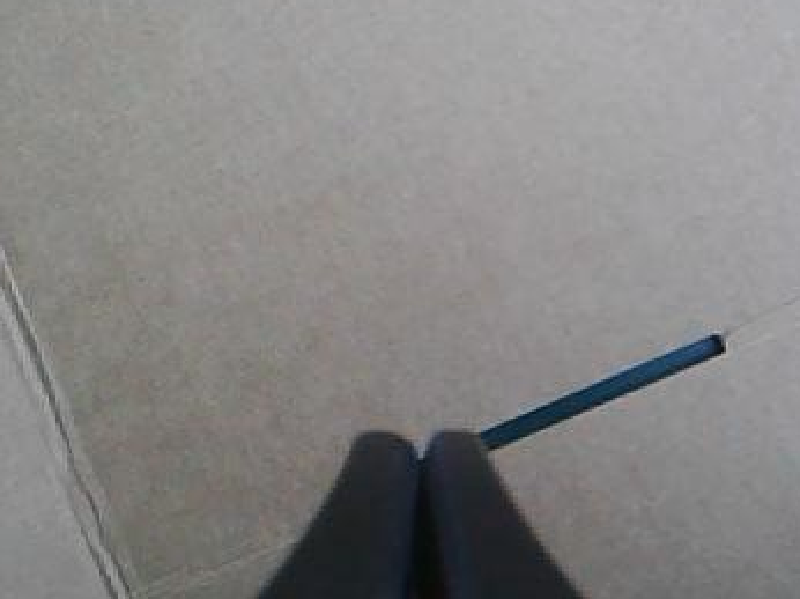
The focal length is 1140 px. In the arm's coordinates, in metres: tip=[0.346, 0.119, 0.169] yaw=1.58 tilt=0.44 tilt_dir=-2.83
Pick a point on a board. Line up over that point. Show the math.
Board: pixel (408, 58)
Going straight down, the gripper lands at: (475, 417)
Error right in the picture ≈ -0.013 m
Error up in the picture ≈ 0.066 m
Picture right, in the arm's axes = (cos(yaw), sin(yaw)) = (cos(1.58), sin(1.58)) = (-0.009, 1.000)
Picture up, in the arm's axes = (-sin(yaw), cos(yaw)) = (-1.000, -0.009)
Move = error right × picture right + error up × picture up = -0.013 × (-0.009, 1.000) + 0.066 × (-1.000, -0.009) = (-0.066, -0.014) m
New position = tip + move = (0.346, 0.119) + (-0.066, -0.014) = (0.280, 0.105) m
Distance to move = √((-0.066)² + (-0.014)²) = 0.067 m
Lined up before the move (within 0.02 m)? 0.067 ≥ 0.02, so no
